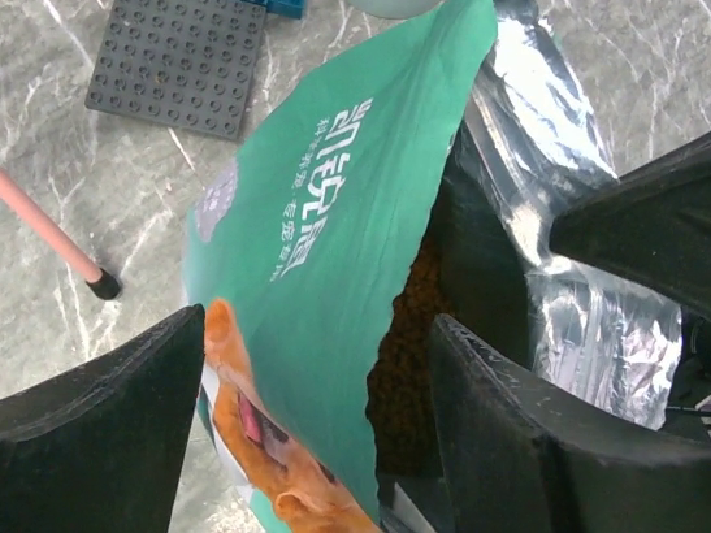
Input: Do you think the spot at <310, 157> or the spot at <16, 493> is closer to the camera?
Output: The spot at <16, 493>.
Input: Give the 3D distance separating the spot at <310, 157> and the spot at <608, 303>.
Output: 9.9 cm.
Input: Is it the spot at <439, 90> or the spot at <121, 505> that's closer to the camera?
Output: The spot at <121, 505>.
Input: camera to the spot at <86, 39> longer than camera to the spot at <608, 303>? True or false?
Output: True.
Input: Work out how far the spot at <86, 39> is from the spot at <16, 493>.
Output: 51.6 cm.
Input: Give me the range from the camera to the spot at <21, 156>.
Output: 46.0 cm.
